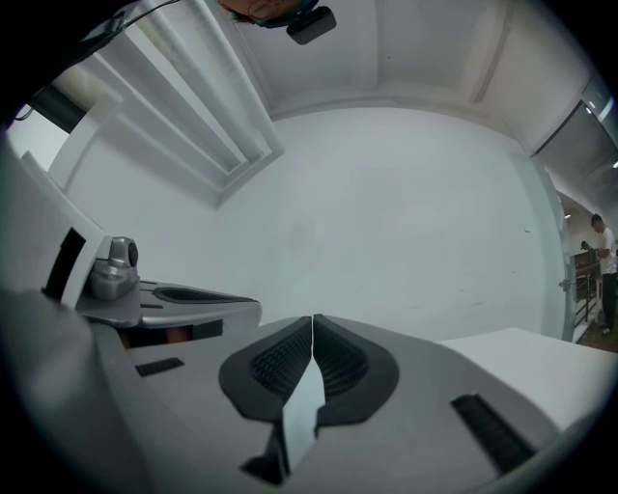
Of the two, the point at 329,116 and the point at 392,124, the farther is the point at 329,116.
In the real scene, the point at 329,116 and the point at 433,168 are separated by 80.1 centimeters, point to point.
In the comparison between the point at 239,201 and the point at 372,171, the closer to the camera is the point at 372,171.
The Euclidean distance from the point at 372,171 to the point at 239,201 measures 83.4 centimeters.
